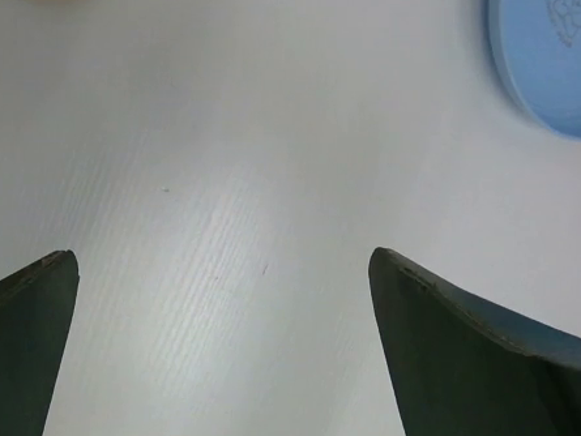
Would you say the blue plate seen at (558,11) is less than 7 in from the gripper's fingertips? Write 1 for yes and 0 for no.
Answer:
0
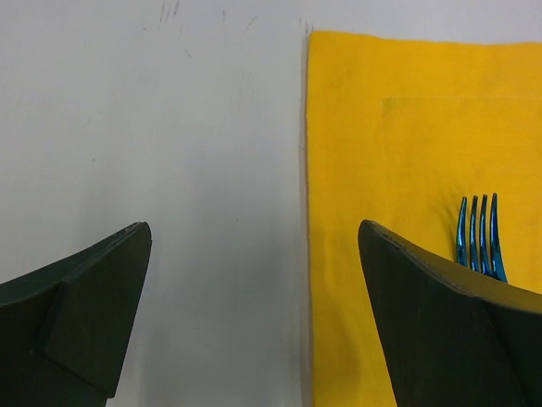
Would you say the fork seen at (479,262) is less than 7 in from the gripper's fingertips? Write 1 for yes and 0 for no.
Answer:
1
